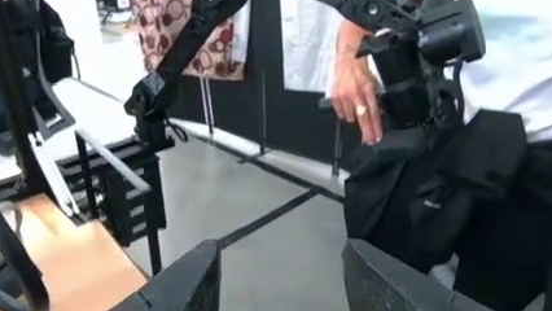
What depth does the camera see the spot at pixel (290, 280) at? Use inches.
68.2

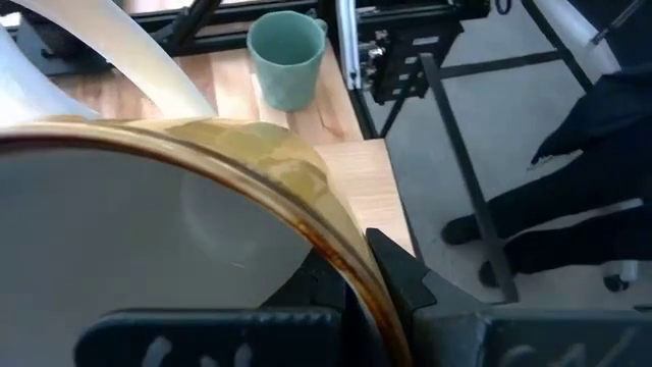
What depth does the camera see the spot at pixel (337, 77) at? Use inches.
19.5

